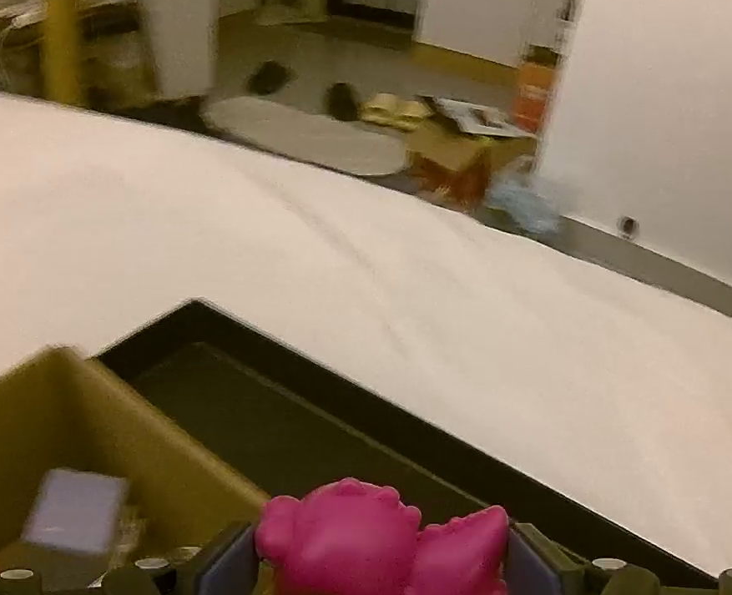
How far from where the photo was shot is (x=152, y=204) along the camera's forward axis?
1.748ft

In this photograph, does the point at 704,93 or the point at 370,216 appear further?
the point at 704,93

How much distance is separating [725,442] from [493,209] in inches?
41.90

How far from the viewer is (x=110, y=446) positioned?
0.250 meters

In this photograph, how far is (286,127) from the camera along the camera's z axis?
171.9 cm

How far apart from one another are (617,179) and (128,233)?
114.3cm

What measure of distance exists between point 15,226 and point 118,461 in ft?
1.137

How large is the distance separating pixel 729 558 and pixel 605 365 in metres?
0.164

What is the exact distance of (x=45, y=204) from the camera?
52.6 cm

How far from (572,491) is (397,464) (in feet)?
0.333

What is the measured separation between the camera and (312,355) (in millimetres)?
401

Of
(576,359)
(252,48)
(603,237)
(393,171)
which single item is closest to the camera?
(576,359)

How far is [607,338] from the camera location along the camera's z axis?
0.437 meters

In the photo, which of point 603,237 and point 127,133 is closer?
point 127,133

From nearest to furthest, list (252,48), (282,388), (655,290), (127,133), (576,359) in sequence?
(282,388) < (576,359) < (655,290) < (127,133) < (252,48)

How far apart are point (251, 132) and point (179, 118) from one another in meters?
0.216

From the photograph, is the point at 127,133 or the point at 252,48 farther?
the point at 252,48

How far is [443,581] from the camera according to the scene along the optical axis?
0.116 m

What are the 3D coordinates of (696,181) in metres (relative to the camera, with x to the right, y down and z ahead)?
(0.719, -0.278, 1.223)

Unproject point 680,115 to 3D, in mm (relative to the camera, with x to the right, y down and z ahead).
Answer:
(660, -410, 1173)

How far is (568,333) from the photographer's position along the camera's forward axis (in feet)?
1.438

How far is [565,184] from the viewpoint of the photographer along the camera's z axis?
1.388 meters

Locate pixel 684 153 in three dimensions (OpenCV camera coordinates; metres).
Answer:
(0.684, -0.334, 1.208)
